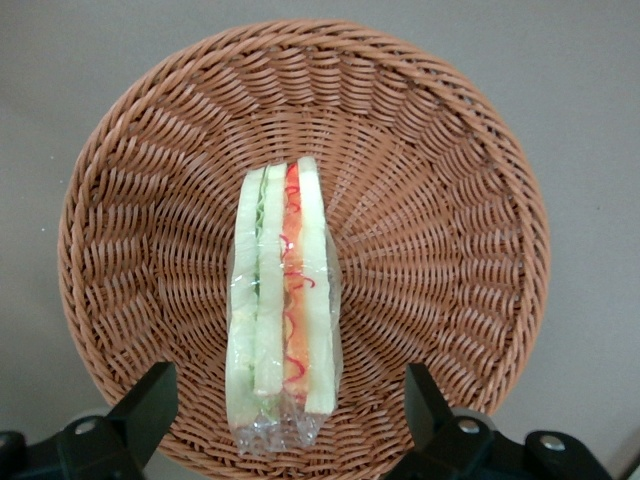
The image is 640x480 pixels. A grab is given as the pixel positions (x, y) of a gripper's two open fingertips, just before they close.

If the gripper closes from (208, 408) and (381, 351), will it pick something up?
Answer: Yes

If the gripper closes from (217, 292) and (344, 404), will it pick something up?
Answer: No

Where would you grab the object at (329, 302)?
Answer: [[212, 362], [365, 322]]

